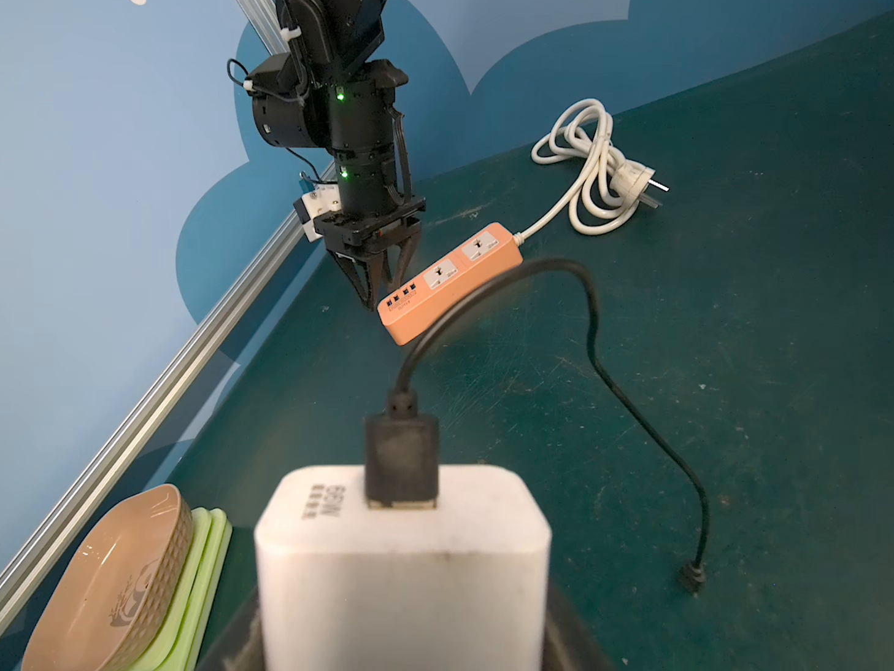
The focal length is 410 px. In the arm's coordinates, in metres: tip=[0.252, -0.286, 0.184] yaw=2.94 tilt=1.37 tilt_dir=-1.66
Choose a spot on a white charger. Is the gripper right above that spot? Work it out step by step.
White charger: at (401, 573)
Going straight down, the gripper lands at: (400, 564)
Error right in the image ~ 0.017 m
Error up in the image ~ -0.015 m
Image right, in the arm's axes = (cos(yaw), sin(yaw)) = (cos(2.94), sin(2.94)) = (-0.980, 0.200)
Image up, in the arm's axes = (-sin(yaw), cos(yaw)) = (-0.200, -0.980)
Move = error right * image right + error up * image up = 0.017 * (-0.980, 0.200) + (-0.015) * (-0.200, -0.980) = (-0.014, 0.018) m
New position = tip + move = (0.252, -0.286) + (-0.014, 0.018) = (0.238, -0.268) m
Distance to move = sqrt((-0.014)**2 + 0.018**2) = 0.023 m
Lined up (within 0.02 m)? 0.023 >= 0.02, so no
